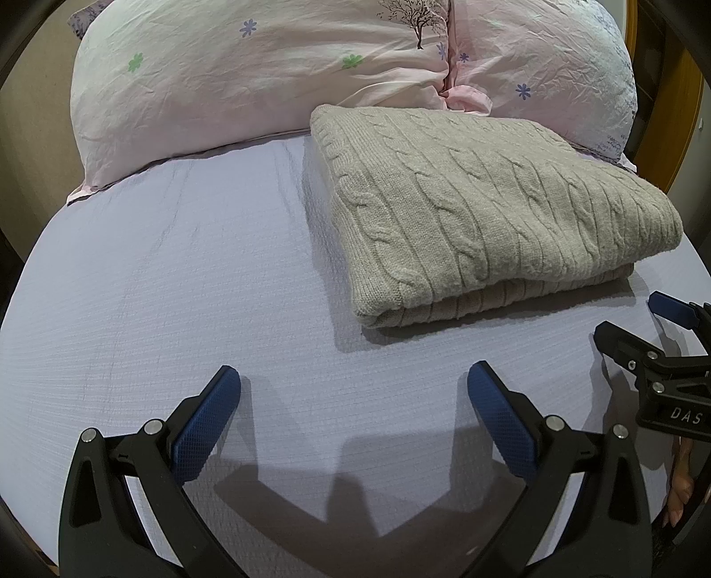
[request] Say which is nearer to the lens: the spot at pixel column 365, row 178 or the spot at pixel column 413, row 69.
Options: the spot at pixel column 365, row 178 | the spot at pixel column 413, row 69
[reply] the spot at pixel column 365, row 178
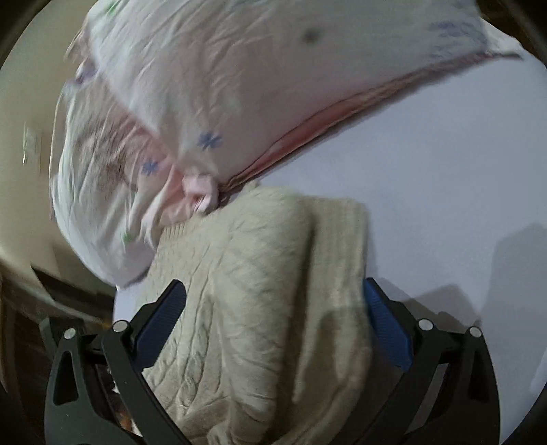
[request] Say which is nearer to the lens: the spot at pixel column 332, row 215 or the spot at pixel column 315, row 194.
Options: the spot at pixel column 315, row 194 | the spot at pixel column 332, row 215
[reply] the spot at pixel column 332, row 215
